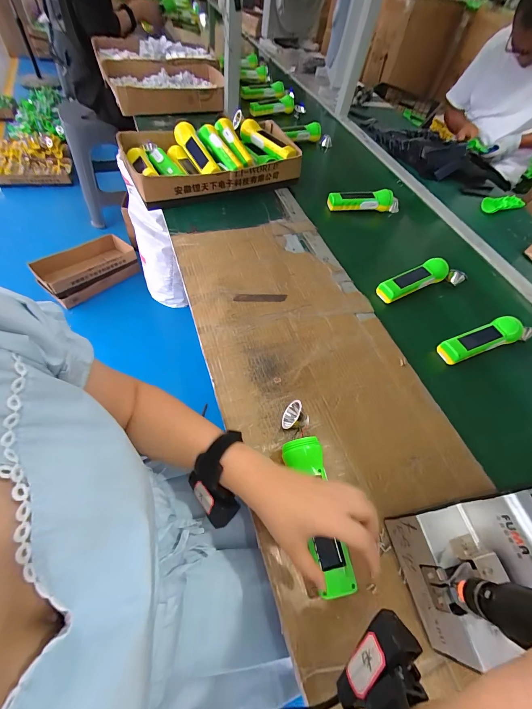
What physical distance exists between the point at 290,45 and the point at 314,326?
188.1 centimetres

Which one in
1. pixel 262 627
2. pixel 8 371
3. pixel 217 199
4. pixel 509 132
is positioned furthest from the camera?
pixel 509 132

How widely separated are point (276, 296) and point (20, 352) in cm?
42.7

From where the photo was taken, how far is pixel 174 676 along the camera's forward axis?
0.966 ft

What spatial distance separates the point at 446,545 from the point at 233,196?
2.499 ft

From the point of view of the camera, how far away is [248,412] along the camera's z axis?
42.9 centimetres

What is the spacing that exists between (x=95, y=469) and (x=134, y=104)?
1124mm

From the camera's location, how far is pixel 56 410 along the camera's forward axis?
199 mm

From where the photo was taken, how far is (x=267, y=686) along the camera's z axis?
14.76 inches

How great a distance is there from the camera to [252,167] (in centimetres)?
67.1

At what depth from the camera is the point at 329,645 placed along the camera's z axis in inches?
11.97

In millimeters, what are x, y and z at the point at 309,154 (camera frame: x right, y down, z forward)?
(150, -685, 996)

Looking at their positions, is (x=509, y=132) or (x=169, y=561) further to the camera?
(x=509, y=132)

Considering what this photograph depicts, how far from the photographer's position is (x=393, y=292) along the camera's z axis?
580mm

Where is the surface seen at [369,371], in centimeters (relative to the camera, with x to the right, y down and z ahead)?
(17.7, 2.9, 49.7)

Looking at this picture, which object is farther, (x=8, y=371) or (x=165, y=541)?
(x=165, y=541)

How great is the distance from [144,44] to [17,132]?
1341mm

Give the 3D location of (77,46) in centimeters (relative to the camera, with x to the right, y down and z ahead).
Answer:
(-71.5, -116.9, 110.1)

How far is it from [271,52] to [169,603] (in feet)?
6.963

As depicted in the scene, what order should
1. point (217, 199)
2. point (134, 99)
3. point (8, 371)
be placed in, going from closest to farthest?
point (8, 371) < point (217, 199) < point (134, 99)

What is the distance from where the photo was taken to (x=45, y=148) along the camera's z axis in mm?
1748

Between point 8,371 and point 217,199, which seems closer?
point 8,371

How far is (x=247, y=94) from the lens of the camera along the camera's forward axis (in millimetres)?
1092
